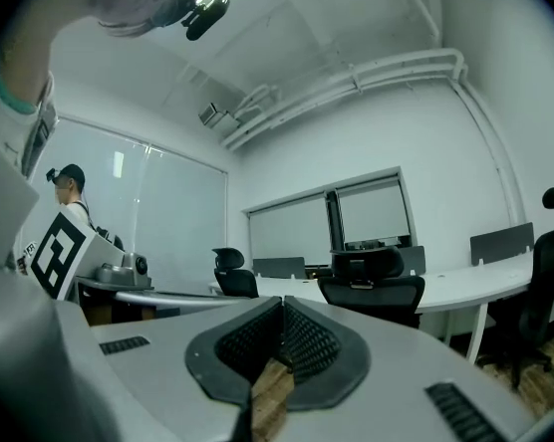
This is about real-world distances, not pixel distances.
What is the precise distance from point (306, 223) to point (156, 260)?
1.738 meters

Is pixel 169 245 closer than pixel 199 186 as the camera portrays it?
Yes

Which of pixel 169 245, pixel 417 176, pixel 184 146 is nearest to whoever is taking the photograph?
pixel 417 176

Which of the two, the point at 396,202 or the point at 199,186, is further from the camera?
the point at 199,186

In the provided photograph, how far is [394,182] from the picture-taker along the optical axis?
4.225ft

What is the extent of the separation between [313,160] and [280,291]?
146.0 centimetres

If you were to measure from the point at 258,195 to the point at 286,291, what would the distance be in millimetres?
1422

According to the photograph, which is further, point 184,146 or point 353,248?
point 184,146

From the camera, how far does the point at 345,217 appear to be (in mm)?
1575

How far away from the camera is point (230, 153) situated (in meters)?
2.377

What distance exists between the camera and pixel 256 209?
2316 millimetres

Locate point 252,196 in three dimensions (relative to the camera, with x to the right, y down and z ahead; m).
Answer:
(-0.370, -0.369, 2.259)

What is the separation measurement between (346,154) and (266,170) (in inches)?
44.61

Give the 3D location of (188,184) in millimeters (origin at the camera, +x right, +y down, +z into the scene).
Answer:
(-1143, -472, 1795)

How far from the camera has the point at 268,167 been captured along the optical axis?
213.8cm

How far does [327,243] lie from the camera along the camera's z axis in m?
1.614

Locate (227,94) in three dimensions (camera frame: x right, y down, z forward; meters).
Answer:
(-0.894, -2.239, 2.168)

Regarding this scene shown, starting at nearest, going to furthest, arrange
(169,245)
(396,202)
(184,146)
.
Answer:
(396,202)
(169,245)
(184,146)

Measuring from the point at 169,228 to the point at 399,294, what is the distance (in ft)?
6.655

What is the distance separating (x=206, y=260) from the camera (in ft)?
5.916

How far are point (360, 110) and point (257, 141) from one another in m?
1.626

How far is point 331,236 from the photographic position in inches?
63.48

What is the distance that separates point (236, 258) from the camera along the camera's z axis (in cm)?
107.0
